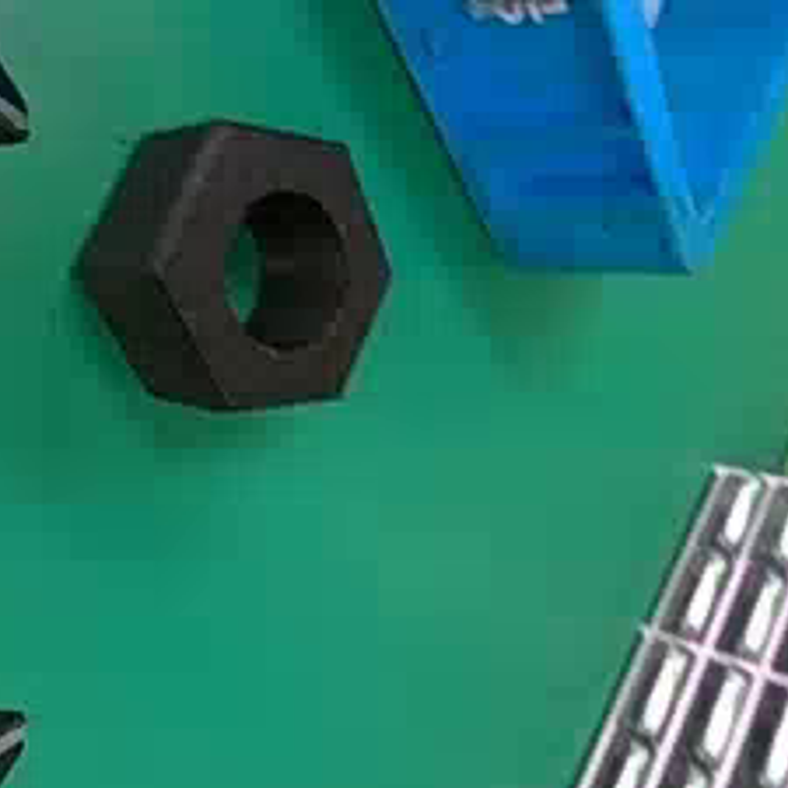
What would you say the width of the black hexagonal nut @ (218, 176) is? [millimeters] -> 100 millimeters
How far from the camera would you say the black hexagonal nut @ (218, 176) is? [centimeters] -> Roughly 21.3 centimeters from the viewpoint.
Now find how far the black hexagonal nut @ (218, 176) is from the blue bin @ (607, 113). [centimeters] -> Best guess: 16.4 centimeters.
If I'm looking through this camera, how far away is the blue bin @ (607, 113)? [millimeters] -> I'd estimate 294 millimeters.
